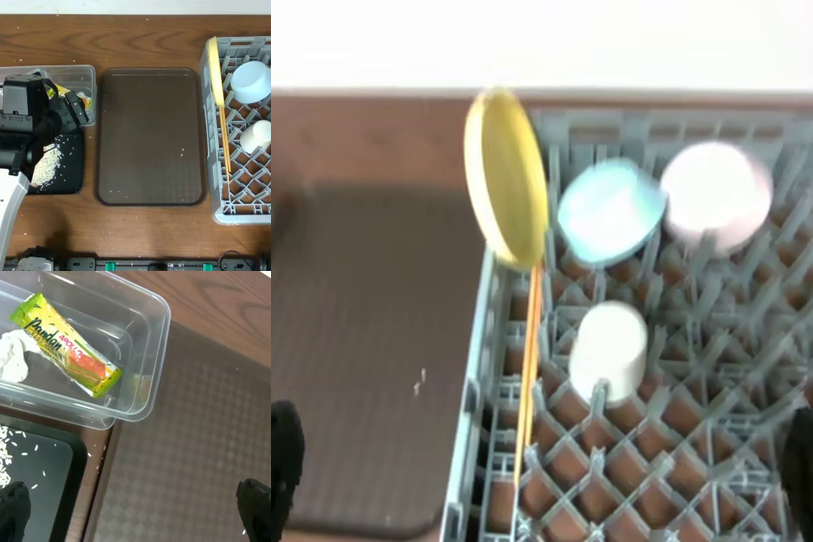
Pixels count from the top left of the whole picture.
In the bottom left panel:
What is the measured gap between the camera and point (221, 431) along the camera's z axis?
0.379 m

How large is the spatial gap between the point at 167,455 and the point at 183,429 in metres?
0.046

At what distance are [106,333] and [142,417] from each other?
0.158 metres

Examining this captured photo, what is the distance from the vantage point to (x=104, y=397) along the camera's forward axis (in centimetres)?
30.9

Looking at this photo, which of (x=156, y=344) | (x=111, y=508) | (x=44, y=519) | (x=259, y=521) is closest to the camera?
(x=259, y=521)

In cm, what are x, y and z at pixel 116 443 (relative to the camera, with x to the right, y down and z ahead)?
(-2.5, 4.7, 31.3)

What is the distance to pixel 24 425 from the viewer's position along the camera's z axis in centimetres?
27.5

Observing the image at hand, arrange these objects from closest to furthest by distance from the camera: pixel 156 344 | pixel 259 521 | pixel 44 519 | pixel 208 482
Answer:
pixel 259 521
pixel 156 344
pixel 44 519
pixel 208 482

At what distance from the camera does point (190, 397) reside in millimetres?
367

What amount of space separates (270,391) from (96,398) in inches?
12.30

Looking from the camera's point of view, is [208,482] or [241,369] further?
[241,369]

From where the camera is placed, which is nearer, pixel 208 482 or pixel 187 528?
pixel 187 528

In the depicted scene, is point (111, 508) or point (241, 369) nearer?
point (111, 508)

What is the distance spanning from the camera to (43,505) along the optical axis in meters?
0.272

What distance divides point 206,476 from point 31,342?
292 mm

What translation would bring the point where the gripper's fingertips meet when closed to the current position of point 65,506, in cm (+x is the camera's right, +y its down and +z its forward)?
(-7.9, 8.1, 18.3)

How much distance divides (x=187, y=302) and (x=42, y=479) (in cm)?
33.7

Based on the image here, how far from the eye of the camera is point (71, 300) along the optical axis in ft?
0.931

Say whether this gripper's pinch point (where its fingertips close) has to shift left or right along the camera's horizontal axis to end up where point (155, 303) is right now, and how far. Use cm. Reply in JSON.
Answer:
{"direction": "right", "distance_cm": 2.3}

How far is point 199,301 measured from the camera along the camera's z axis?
40.6 centimetres

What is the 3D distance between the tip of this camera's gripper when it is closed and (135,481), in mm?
229

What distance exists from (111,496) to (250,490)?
23.8 centimetres

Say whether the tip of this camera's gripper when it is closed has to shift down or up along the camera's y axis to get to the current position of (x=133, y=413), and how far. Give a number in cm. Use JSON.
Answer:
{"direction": "up", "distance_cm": 2.8}

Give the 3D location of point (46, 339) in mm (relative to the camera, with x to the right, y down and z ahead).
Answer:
(-101, -76, 276)

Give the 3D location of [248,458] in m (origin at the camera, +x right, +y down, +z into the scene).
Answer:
(0.179, 0.082, 0.391)

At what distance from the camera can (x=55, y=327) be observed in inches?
10.87

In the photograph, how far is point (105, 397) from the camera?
31.0cm
